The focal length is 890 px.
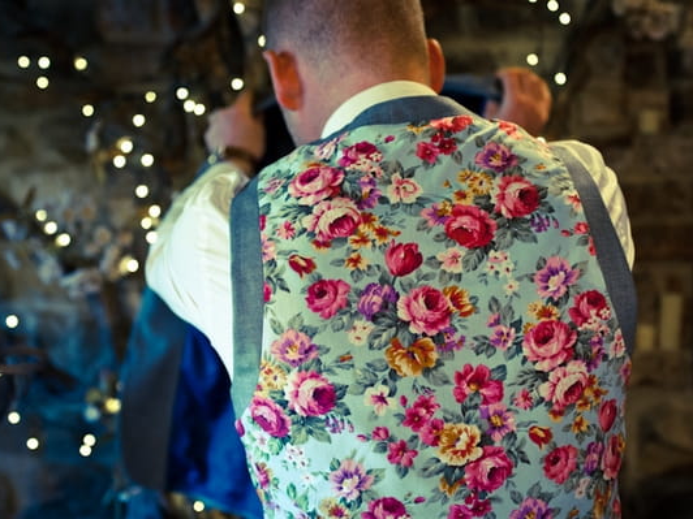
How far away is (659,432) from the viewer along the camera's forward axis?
2180mm

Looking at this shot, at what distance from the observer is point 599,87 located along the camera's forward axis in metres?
2.09

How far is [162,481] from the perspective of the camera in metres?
1.47

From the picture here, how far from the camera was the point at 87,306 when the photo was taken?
2.06 m

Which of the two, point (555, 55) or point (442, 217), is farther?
point (555, 55)

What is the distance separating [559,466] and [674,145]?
4.25 ft

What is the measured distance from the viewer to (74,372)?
6.74 ft

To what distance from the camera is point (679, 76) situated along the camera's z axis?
2.10m

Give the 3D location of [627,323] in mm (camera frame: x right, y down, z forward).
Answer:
(351, 80, 1105)

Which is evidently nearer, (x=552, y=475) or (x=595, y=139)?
(x=552, y=475)

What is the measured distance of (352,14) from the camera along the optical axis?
1169 millimetres

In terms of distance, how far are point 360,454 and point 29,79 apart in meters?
1.40

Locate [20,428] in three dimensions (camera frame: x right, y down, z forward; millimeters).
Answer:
(-644, 334, 1757)

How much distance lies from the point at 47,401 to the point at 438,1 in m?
1.25

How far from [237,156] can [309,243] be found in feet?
1.42

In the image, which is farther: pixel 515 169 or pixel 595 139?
pixel 595 139

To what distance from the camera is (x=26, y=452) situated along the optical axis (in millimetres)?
1870

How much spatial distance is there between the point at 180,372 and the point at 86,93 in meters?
0.89

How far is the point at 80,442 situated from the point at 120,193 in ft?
1.88

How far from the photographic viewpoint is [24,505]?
2.00m

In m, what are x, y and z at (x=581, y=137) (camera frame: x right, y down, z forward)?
(0.56, -0.29, 2.10)
